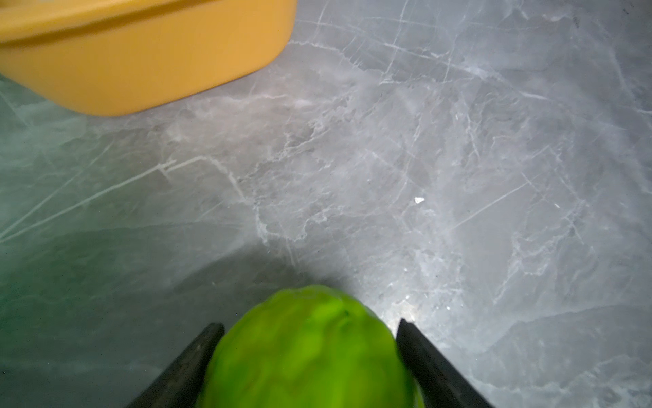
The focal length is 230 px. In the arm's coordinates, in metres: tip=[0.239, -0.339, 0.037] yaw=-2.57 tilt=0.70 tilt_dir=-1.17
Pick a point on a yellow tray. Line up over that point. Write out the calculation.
Yellow tray: at (109, 57)
Going straight down, the gripper lands at: (308, 319)
Offset right in the image ≈ -0.082 m
Offset up in the image ≈ 0.099 m
Image right, in the arm's axes = (cos(yaw), sin(yaw)) = (cos(-2.57), sin(-2.57)) = (-0.841, -0.541)
Image up, in the arm's axes = (-sin(yaw), cos(yaw)) = (0.541, -0.841)
Move = offset right × image right + offset up × image up = -0.082 × (-0.841, -0.541) + 0.099 × (0.541, -0.841) = (0.123, -0.039) m
New position = tip + move = (0.239, -0.339) + (0.123, -0.039) = (0.362, -0.378) m
Length of the move = √(0.123² + (-0.039)²) = 0.129 m
Already lined up (within 0.02 m)? 0.129 ≥ 0.02, so no
